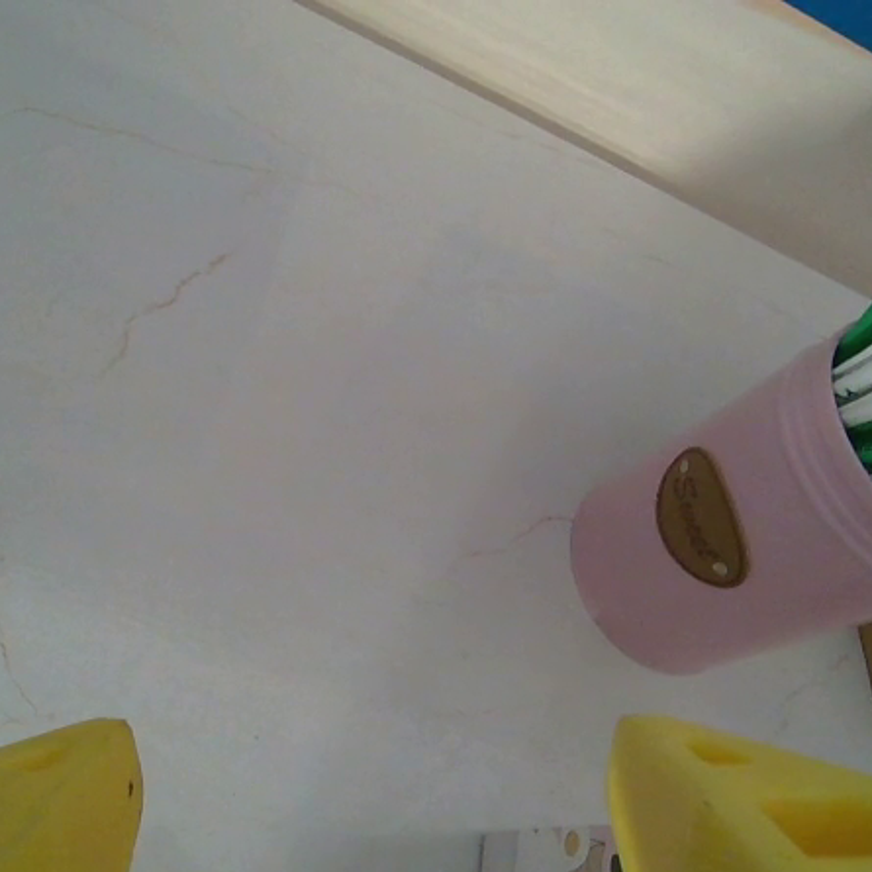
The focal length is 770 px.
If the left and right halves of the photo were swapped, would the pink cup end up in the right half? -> no
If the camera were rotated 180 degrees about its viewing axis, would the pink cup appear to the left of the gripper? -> yes
